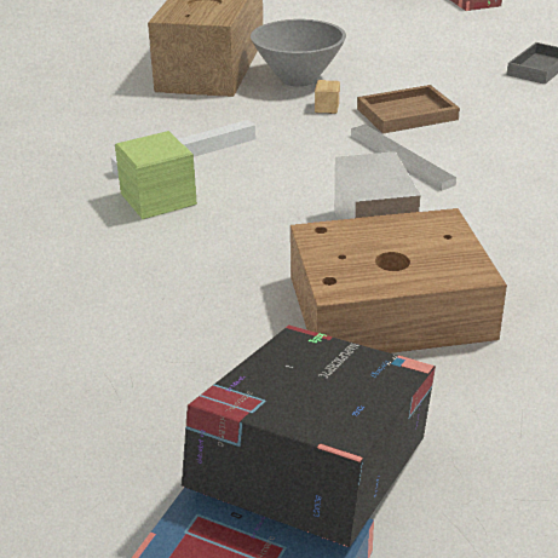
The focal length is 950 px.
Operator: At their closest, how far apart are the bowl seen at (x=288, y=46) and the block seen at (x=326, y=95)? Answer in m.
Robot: 0.02 m
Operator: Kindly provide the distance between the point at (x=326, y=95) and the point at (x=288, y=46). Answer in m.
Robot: 0.12 m
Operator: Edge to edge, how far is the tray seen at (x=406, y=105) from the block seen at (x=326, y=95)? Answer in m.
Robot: 0.02 m
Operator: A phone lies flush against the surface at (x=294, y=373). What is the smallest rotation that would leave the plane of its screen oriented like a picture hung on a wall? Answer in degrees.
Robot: 75 deg
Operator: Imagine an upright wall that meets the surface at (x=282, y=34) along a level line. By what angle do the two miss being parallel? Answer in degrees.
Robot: 30 deg
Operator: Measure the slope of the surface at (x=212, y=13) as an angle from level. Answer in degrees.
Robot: 3 deg
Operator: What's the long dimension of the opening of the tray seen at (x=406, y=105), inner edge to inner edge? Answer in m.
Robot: 0.07 m
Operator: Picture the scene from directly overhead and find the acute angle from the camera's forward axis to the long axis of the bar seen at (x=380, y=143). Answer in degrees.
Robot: 33 deg
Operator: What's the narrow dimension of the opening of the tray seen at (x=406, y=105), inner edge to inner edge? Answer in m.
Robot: 0.05 m
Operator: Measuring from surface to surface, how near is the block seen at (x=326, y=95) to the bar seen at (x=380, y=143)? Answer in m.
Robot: 0.04 m
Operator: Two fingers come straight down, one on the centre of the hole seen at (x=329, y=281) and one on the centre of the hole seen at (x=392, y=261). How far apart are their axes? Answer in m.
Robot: 0.05 m
